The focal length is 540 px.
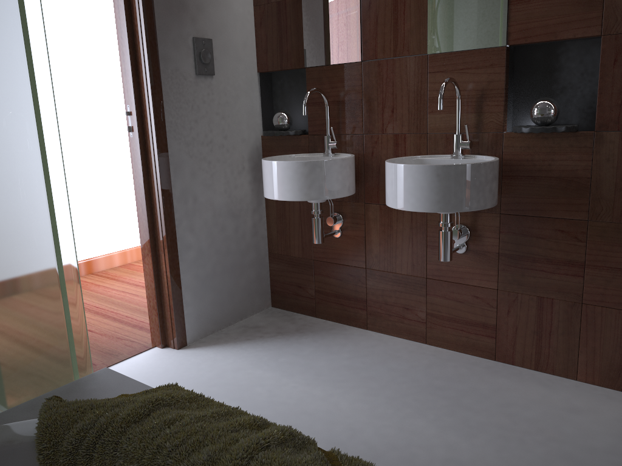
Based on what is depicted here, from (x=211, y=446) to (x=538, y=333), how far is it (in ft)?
5.35

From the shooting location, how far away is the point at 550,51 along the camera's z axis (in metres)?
2.02

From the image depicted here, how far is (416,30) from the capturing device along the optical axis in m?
2.20

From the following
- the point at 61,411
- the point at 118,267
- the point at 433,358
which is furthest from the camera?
the point at 118,267

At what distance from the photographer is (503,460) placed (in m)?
1.64

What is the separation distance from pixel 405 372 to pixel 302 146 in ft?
3.89

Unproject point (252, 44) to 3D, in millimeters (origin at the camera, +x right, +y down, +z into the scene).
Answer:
(-295, -950, 2712)

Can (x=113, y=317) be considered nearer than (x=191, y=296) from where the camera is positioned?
No

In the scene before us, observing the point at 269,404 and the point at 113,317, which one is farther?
the point at 113,317

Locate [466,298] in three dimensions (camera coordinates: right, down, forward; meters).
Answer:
(0.66, 0.28, 2.30)

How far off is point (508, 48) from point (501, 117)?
0.83 ft

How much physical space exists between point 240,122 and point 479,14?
4.02 feet

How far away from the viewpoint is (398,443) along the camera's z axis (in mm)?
1744

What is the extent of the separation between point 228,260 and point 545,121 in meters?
1.59

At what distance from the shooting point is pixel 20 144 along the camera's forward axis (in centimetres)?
116

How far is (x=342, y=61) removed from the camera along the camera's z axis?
244cm

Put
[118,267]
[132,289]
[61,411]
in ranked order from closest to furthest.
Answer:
1. [61,411]
2. [132,289]
3. [118,267]

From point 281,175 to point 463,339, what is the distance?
1.06 metres

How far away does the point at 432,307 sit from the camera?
7.90 feet

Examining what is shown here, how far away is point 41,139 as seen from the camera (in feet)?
3.91

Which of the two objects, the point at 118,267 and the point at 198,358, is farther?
the point at 118,267

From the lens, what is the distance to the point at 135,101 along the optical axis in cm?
230

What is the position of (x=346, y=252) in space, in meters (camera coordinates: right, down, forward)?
(0.17, 0.10, 2.64)
